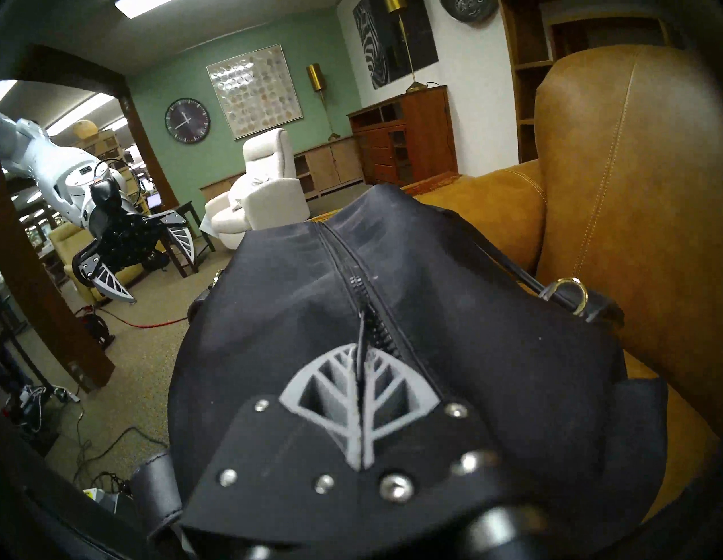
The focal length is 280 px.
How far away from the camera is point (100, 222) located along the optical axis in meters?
0.307

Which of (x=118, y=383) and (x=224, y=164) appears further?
(x=224, y=164)

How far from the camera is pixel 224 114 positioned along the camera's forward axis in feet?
11.526

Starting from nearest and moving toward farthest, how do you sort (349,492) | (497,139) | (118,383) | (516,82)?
(349,492)
(516,82)
(118,383)
(497,139)

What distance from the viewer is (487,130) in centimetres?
196.6

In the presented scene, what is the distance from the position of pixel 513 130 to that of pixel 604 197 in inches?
69.02

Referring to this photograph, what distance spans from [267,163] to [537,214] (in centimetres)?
265.6

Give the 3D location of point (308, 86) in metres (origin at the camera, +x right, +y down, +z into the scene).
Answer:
(-0.748, -2.768, 3.666)

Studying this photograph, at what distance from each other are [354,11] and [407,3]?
4.962 ft

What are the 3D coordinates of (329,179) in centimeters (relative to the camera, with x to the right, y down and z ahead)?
(-44.8, -143.3, 384.4)

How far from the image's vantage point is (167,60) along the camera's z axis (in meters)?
2.973

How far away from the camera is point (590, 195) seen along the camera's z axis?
15.64 inches

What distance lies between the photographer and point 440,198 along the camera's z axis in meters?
0.558

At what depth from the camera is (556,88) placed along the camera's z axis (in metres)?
0.464

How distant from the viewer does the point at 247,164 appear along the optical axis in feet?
9.231

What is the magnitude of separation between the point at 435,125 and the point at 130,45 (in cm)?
359.3

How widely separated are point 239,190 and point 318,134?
7.009ft

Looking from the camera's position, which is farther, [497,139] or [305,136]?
[305,136]

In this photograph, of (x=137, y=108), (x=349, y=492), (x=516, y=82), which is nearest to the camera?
(x=349, y=492)

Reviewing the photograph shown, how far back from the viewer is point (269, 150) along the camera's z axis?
2.562 meters

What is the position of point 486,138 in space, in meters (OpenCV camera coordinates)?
(0.975, -1.095, 2.019)

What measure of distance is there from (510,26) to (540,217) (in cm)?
137.1
